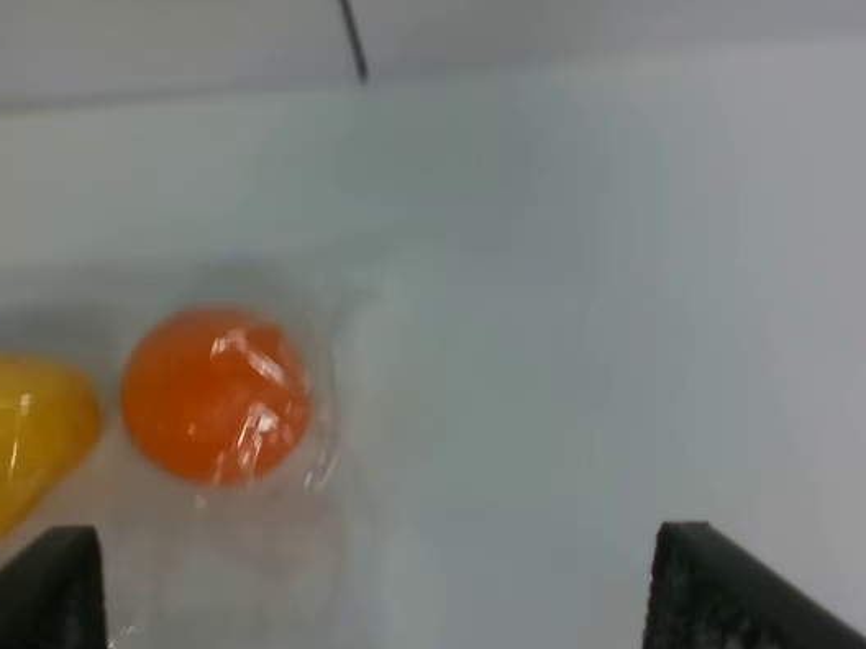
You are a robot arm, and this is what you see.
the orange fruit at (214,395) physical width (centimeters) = 7.9
